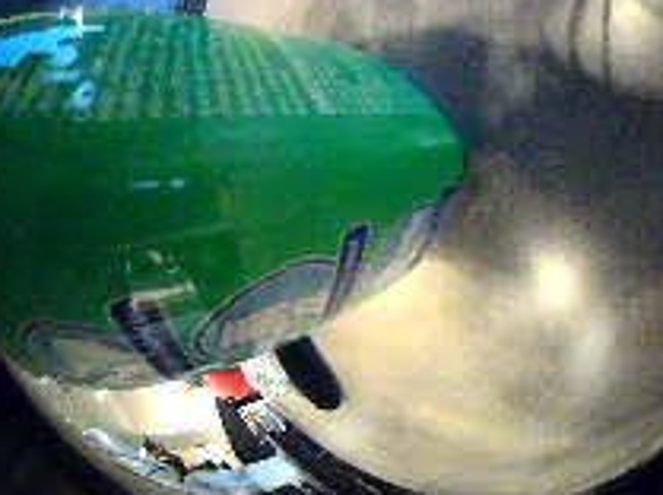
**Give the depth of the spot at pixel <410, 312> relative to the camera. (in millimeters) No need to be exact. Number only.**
108

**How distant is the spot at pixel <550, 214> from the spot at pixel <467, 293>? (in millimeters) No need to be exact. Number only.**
40

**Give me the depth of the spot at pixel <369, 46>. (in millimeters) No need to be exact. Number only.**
73

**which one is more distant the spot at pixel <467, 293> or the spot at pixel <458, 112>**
spot at pixel <467, 293>

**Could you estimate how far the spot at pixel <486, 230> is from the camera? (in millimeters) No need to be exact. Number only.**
68

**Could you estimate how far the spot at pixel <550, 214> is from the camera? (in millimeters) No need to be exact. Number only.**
51

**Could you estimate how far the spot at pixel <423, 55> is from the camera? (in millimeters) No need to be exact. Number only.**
58

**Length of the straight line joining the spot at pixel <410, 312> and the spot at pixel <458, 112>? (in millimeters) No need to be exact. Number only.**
85

